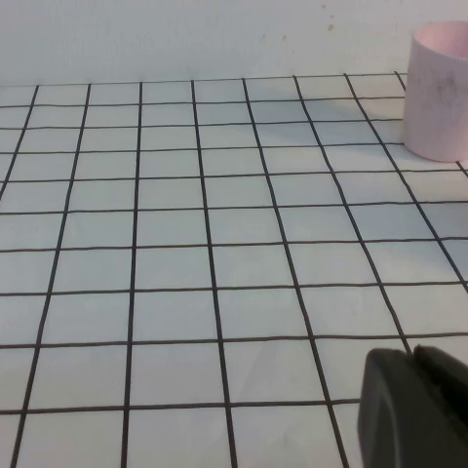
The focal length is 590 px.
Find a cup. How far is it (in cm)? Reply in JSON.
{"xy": [452, 90], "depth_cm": 39.8}
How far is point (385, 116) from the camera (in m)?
0.484
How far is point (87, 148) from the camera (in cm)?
45.6
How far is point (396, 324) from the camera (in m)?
0.315
